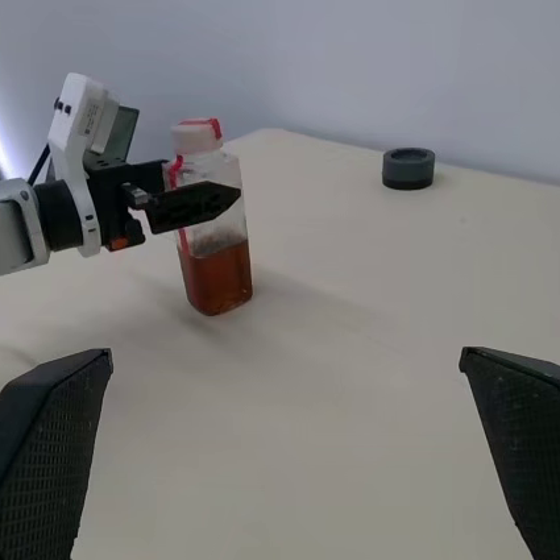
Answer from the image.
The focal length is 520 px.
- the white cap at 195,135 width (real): 0.9 inches
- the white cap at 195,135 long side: 1.4 inches
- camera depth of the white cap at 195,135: 14.1 inches
